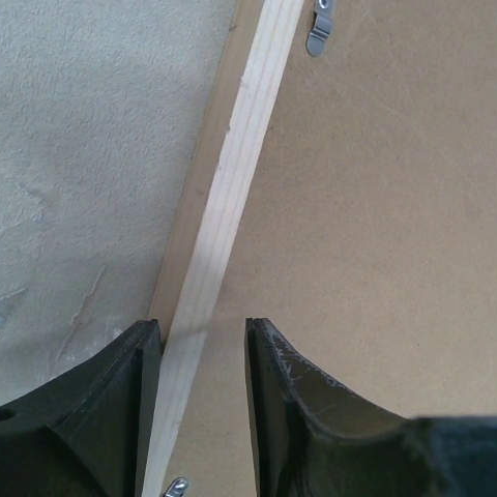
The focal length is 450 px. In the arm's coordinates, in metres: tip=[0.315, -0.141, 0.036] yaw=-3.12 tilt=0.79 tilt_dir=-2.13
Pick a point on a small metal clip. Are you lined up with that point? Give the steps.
Small metal clip: at (319, 33)
Going straight down, the gripper lands at: (189, 318)
Gap right in the image: about 0.053 m
Gap up in the image: about 0.101 m
Image right, in the arm's axes = (cos(yaw), sin(yaw)) = (cos(-3.12), sin(-3.12)) = (-1.000, -0.022)
Image up, in the arm's axes = (-sin(yaw), cos(yaw)) = (0.022, -1.000)
Move = gap right * image right + gap up * image up = 0.053 * (-1.000, -0.022) + 0.101 * (0.022, -1.000) = (-0.051, -0.102) m
Goal = tip + move = (0.315, -0.141) + (-0.051, -0.102) = (0.264, -0.243) m
Distance to move = sqrt((-0.051)^2 + (-0.102)^2) = 0.114 m
Lined up (within 0.02 m)? 0.114 >= 0.02, so no
